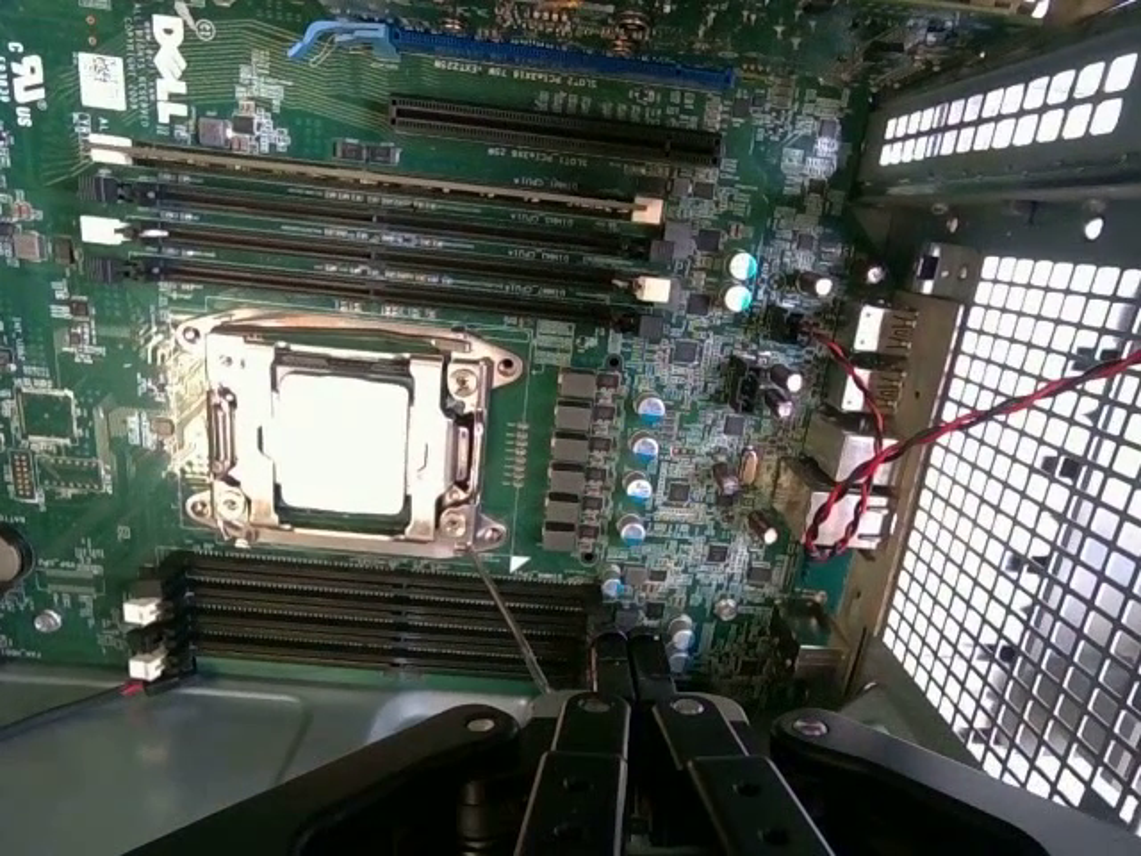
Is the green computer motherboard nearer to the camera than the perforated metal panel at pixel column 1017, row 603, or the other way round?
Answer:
the perforated metal panel
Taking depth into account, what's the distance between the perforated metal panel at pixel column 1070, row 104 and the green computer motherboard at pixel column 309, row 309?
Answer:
0.185 m
